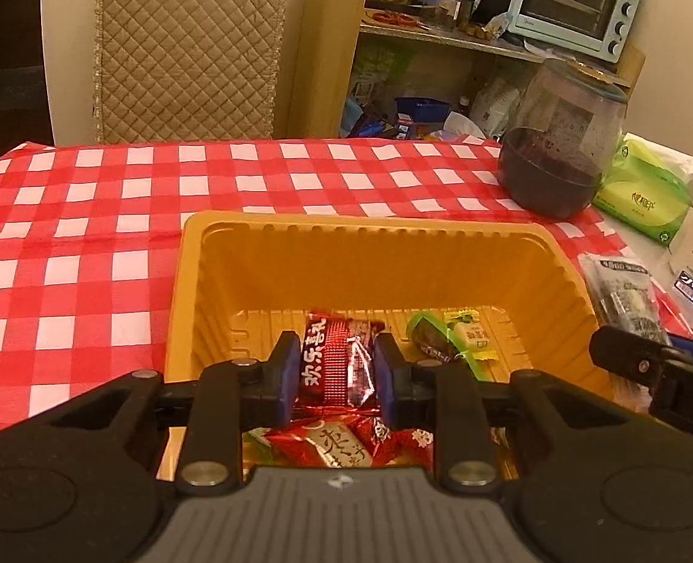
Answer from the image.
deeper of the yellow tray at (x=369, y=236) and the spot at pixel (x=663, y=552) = yellow tray at (x=369, y=236)
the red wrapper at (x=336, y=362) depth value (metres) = 0.142
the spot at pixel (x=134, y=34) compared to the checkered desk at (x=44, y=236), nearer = checkered desk at (x=44, y=236)
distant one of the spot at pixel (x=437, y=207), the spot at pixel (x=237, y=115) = spot at pixel (x=237, y=115)
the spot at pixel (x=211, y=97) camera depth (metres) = 0.941
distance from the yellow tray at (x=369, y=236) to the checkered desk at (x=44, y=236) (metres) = 0.263
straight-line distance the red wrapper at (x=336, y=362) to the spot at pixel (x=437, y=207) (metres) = 0.329
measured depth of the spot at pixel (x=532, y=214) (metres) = 0.473
